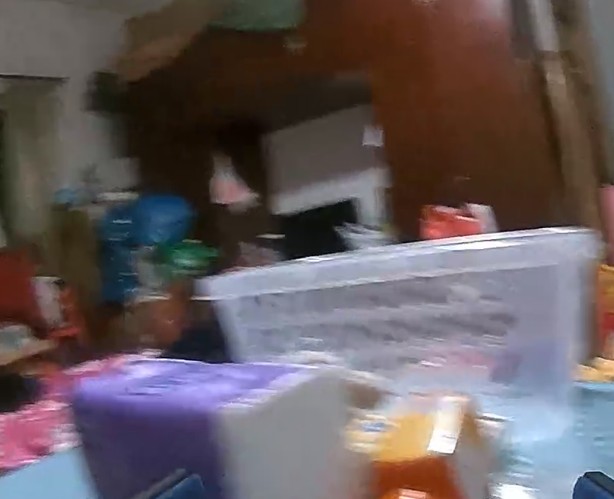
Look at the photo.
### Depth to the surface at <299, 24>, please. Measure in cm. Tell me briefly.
The surface at <299, 24> sits 309 cm from the camera.

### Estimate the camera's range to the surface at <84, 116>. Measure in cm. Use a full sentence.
The camera sees the surface at <84, 116> at a depth of 415 cm.

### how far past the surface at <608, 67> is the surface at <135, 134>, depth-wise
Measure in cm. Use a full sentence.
The front-to-back separation from the surface at <608, 67> back to the surface at <135, 134> is 152 cm.

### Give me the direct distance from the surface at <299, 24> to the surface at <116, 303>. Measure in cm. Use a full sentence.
The 3D distance between the surface at <299, 24> and the surface at <116, 303> comes to 200 cm.

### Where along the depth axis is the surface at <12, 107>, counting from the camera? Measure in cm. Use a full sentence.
Judging by eye, the surface at <12, 107> is 373 cm from the camera.

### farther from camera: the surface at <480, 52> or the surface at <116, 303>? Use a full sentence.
Given the surface at <480, 52> and the surface at <116, 303>, the farther one from the lens is the surface at <116, 303>.

